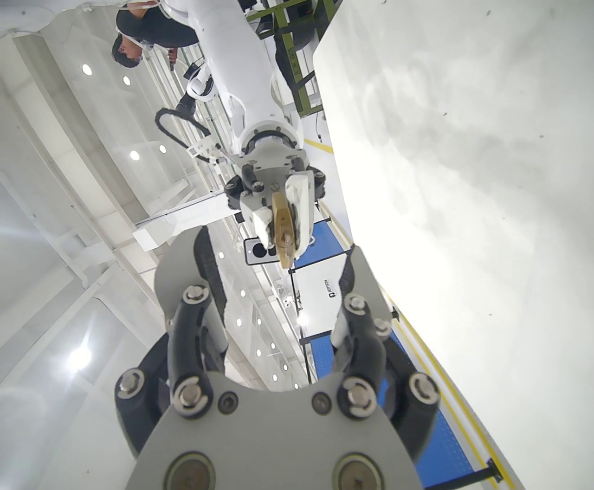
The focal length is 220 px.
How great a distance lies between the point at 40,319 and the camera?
2.354 meters

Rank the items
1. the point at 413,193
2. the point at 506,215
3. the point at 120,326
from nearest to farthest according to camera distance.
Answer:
the point at 506,215 → the point at 413,193 → the point at 120,326

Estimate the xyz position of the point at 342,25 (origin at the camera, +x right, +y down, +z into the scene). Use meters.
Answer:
(0.098, -0.352, 0.329)

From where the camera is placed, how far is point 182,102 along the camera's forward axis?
87.07 inches

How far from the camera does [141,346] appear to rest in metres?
3.430

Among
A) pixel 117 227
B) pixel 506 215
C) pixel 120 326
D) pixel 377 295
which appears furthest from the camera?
pixel 117 227

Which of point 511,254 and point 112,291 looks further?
point 112,291

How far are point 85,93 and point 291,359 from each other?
6827 mm

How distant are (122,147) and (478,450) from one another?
6045 millimetres

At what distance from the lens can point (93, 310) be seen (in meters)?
2.873

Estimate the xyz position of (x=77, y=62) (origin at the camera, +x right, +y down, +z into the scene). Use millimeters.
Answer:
(-3419, -3110, 3297)

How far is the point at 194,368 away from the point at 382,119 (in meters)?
0.391

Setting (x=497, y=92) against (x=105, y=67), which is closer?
(x=497, y=92)

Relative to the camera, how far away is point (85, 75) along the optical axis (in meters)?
3.424

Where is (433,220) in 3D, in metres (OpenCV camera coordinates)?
(0.200, -0.036, 0.285)

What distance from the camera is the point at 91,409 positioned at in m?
2.489

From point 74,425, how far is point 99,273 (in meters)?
1.962

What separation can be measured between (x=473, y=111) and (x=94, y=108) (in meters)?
5.319

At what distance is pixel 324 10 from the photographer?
131.9 cm

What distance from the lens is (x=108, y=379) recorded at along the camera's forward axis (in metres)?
2.797

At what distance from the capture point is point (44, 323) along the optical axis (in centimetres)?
238.3

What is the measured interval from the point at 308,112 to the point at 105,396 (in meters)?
3.984
